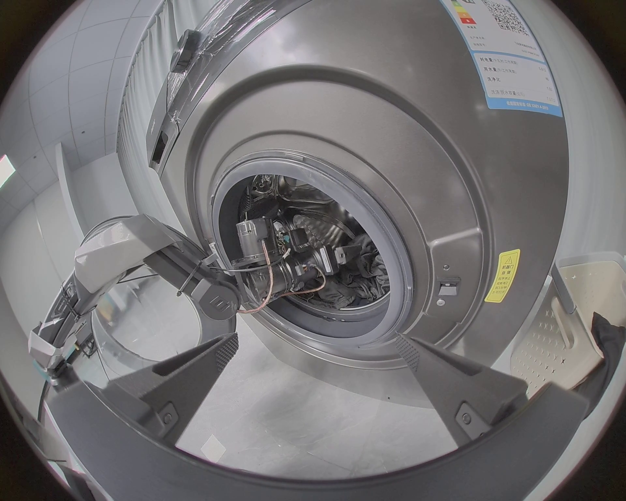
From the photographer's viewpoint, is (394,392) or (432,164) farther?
(394,392)

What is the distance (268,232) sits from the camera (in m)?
0.242

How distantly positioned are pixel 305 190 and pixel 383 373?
49.9 cm

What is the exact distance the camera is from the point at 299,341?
359 mm

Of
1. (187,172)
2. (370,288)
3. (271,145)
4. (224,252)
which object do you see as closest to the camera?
(271,145)

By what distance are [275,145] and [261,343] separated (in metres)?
0.810

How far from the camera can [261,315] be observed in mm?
396

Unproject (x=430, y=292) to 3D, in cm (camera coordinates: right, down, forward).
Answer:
(11.3, 4.1, 14.2)

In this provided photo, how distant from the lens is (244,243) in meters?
0.232

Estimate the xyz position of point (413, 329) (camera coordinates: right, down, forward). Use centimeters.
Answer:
(12.0, 9.7, 17.6)

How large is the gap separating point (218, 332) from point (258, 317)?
10.4 cm

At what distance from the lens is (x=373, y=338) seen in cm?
22.0

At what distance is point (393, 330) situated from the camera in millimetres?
191

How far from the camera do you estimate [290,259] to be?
0.252 metres

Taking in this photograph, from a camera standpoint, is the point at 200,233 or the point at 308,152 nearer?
the point at 308,152

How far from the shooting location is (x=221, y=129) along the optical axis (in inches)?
6.10

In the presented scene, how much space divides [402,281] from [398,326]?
0.074 meters

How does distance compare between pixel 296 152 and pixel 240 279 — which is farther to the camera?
pixel 240 279

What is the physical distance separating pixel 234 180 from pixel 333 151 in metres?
0.125

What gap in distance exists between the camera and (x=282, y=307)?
0.363m

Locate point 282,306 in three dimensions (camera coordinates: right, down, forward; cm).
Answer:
(-7.0, 12.6, 36.6)

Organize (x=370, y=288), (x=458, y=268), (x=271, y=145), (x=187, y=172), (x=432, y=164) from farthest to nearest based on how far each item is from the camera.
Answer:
1. (x=370, y=288)
2. (x=187, y=172)
3. (x=271, y=145)
4. (x=458, y=268)
5. (x=432, y=164)

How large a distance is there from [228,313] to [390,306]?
0.223 metres
